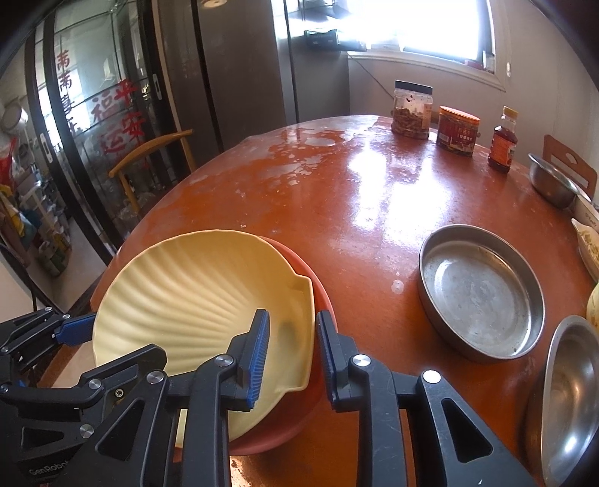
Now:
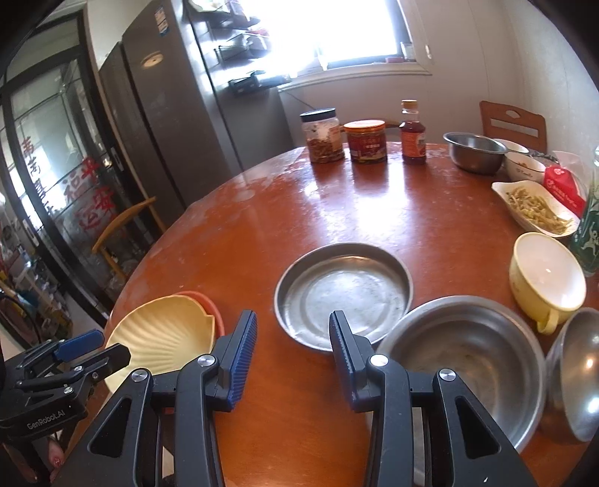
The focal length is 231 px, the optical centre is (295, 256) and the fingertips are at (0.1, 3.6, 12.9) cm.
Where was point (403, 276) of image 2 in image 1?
[531, 286]
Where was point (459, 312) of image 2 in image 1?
[575, 333]
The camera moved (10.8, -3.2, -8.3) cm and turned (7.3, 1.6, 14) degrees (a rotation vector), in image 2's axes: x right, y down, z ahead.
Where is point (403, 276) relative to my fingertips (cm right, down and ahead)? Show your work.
Same point in image 1: (531, 286)
Lens distortion: too large to triangulate
Estimated depth ≈ 21.7 cm
Right of the camera ≈ 11.0 cm
Down from the camera ≈ 2.0 cm
From the fingertips = (right, down, depth) - fingertips = (11.0, 2.0, 21.7) - (0.1, 3.6, 12.9) = (10.9, -1.6, 8.8) cm
Would closing now pinch that exact spot? no
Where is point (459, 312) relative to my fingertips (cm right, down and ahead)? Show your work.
Same point in image 1: (575, 333)
Lens distortion: too large to triangulate
Estimated depth ≈ 14.7 cm
Right of the camera ≈ 13.1 cm
Down from the camera ≈ 4.5 cm
From the fingertips = (right, down, depth) - fingertips = (13.1, 4.5, 14.7) - (0.1, 3.6, 12.9) = (13.0, 0.9, 1.8) cm
Would closing now pinch that exact spot? no
